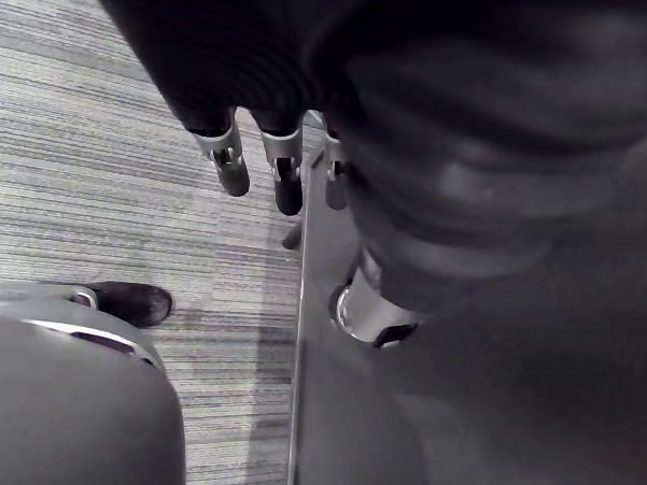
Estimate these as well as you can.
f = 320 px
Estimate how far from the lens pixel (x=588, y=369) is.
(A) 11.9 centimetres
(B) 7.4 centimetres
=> (A)
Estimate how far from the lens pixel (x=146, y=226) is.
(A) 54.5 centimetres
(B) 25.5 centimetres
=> (A)
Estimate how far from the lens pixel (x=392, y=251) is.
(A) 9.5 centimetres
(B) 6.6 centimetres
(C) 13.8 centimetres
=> (A)
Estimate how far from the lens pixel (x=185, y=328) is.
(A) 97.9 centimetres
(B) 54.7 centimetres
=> (B)
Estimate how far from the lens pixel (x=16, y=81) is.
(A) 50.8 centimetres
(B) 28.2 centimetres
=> (A)
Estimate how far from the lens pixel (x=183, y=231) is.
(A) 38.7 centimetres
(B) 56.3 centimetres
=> (B)
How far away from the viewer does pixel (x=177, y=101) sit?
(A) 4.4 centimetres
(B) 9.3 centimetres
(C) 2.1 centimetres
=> (B)
